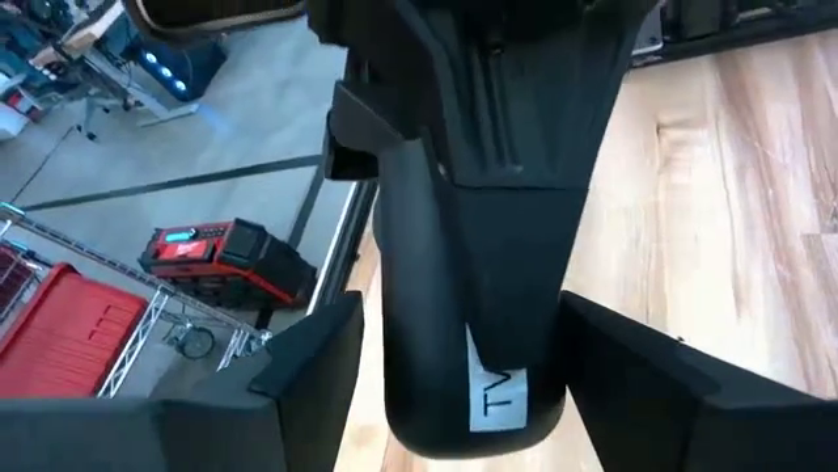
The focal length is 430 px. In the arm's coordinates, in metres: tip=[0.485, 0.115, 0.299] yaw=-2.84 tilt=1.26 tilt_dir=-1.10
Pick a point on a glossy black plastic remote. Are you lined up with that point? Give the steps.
Glossy black plastic remote: at (427, 338)
Where the gripper would land if it went straight down: (461, 313)
Gap right in the image ≈ -0.002 m
Gap up in the image ≈ -0.017 m
Image right, in the arm's axes = (cos(yaw), sin(yaw)) = (cos(-2.84), sin(-2.84)) = (-0.955, -0.297)
Image up, in the arm's axes = (-sin(yaw), cos(yaw)) = (0.297, -0.955)
Move = gap right × image right + gap up × image up = -0.002 × (-0.955, -0.297) + (-0.017) × (0.297, -0.955) = (-0.003, 0.017) m
Goal = tip + move = (0.485, 0.115) + (-0.003, 0.017) = (0.482, 0.132) m
Distance to move = √((-0.003)² + 0.017²) = 0.017 m
Lined up (within 0.02 m)? 0.017 < 0.02, so yes
